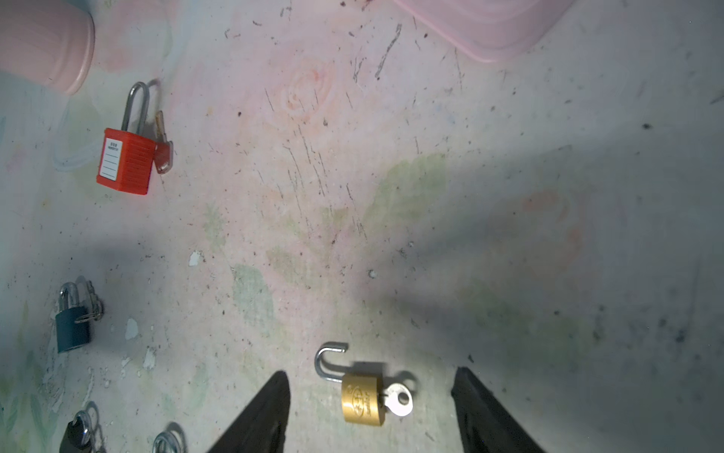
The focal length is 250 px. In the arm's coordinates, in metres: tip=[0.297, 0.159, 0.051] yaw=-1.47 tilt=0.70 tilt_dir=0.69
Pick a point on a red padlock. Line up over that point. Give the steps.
Red padlock: pixel (129, 150)
Where the gripper would land: (397, 351)
Offset right in the image ≈ -0.214 m
Offset up in the image ≈ 0.128 m
Image right, in the arm's axes = (cos(yaw), sin(yaw)) = (cos(-1.47), sin(-1.47)) = (0.101, -0.995)
Image up, in the arm's axes = (-sin(yaw), cos(yaw)) = (0.995, 0.101)
Move = offset right * image right + offset up * image up = -0.214 * (0.101, -0.995) + 0.128 * (0.995, 0.101) = (0.106, 0.226) m
Goal = tip + move = (0.297, 0.159) + (0.106, 0.226) = (0.403, 0.385) m
Distance to move = sqrt(0.106^2 + 0.226^2) = 0.250 m
Already lined up (within 0.02 m)? 0.250 >= 0.02, so no
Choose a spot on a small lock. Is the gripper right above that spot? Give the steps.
Small lock: pixel (365, 398)
Where the gripper would land: (397, 351)
Offset right in the image ≈ -0.014 m
Offset up in the image ≈ -0.020 m
Image right, in the arm's axes = (cos(yaw), sin(yaw)) = (cos(-1.47), sin(-1.47)) = (0.101, -0.995)
Image up, in the arm's axes = (-sin(yaw), cos(yaw)) = (0.995, 0.101)
Move = offset right * image right + offset up * image up = -0.014 * (0.101, -0.995) + (-0.020) * (0.995, 0.101) = (-0.021, 0.012) m
Goal = tip + move = (0.297, 0.159) + (-0.021, 0.012) = (0.276, 0.171) m
Distance to move = sqrt((-0.021)^2 + 0.012^2) = 0.024 m
Lined up (within 0.02 m)? 0.024 >= 0.02, so no
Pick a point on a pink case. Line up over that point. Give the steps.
Pink case: pixel (494, 29)
Where the gripper would land: (397, 351)
Offset right in the image ≈ 0.050 m
Offset up in the image ≈ 0.124 m
Image right, in the arm's axes = (cos(yaw), sin(yaw)) = (cos(-1.47), sin(-1.47)) = (0.101, -0.995)
Image up, in the arm's axes = (-sin(yaw), cos(yaw)) = (0.995, 0.101)
Move = offset right * image right + offset up * image up = 0.050 * (0.101, -0.995) + 0.124 * (0.995, 0.101) = (0.128, -0.037) m
Goal = tip + move = (0.297, 0.159) + (0.128, -0.037) = (0.425, 0.122) m
Distance to move = sqrt(0.128^2 + (-0.037)^2) = 0.133 m
Already lined up (within 0.02 m)? 0.133 >= 0.02, so no
